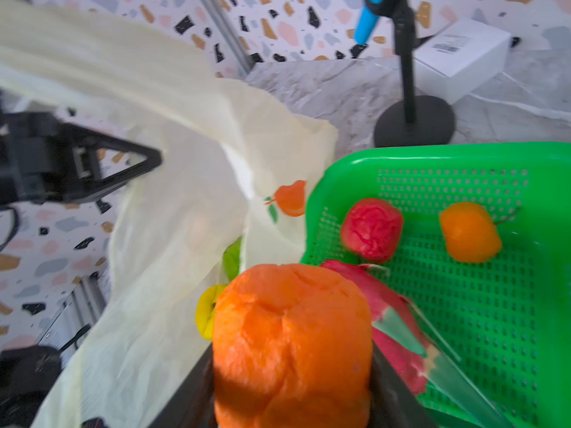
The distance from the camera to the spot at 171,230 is 284 millimetres.
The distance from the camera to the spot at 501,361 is 218 millimetres.
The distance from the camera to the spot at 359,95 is 465 millimetres.
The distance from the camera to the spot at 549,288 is 224 millimetres.
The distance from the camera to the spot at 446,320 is 250 millimetres.
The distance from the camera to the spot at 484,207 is 252 millimetres.
